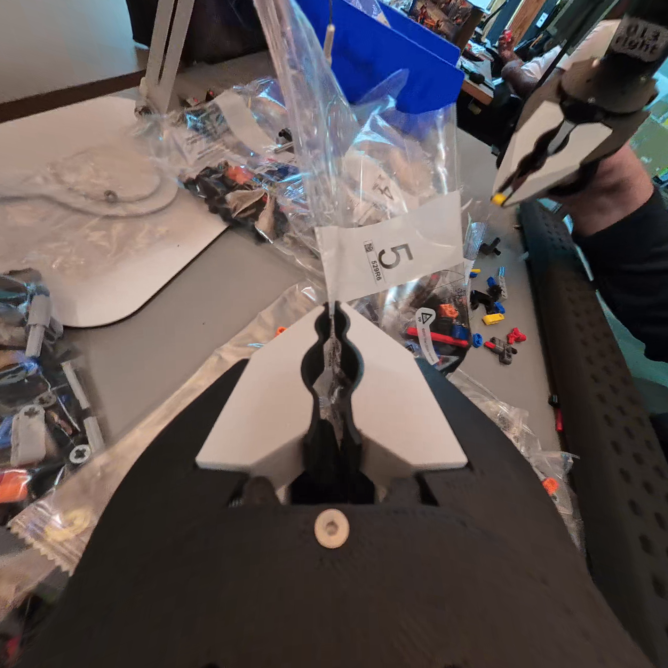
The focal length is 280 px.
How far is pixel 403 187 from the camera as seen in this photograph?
306mm

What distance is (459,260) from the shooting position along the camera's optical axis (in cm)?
16.6

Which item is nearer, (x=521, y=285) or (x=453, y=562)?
(x=453, y=562)

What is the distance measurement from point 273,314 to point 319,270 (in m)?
0.063

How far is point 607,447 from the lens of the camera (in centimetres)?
21.8

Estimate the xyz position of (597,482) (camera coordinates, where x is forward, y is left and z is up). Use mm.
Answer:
(204, -192, -108)

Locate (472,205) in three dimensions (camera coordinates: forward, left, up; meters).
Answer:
(0.432, -0.214, 0.199)

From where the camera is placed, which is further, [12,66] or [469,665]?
[12,66]

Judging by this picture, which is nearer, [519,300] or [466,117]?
[519,300]

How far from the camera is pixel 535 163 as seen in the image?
10.94 inches

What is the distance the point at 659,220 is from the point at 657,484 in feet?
0.952

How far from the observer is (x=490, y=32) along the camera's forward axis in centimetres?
443.8

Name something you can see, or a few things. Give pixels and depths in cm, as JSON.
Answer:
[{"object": "grey table", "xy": [216, 289], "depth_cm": 19.8}, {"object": "numbered parts bag", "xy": [383, 202], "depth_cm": 14.2}]

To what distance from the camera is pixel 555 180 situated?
0.245 meters

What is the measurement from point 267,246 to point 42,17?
371mm

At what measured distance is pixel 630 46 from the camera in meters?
0.238

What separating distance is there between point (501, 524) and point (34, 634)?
0.150m

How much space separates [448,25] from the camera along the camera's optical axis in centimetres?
122.7
